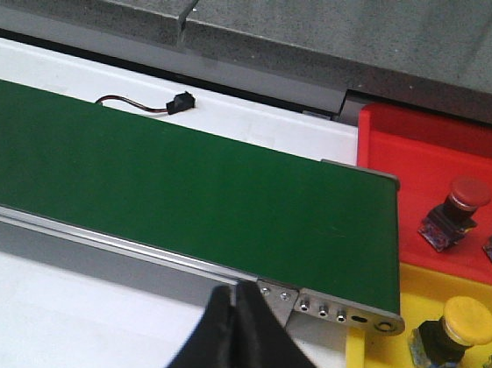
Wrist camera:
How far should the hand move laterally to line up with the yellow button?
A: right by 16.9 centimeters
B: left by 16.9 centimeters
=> A: right by 16.9 centimeters
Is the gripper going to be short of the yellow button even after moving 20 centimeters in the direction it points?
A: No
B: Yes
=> A: No
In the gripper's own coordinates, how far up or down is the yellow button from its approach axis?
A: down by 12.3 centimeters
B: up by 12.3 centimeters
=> A: down by 12.3 centimeters
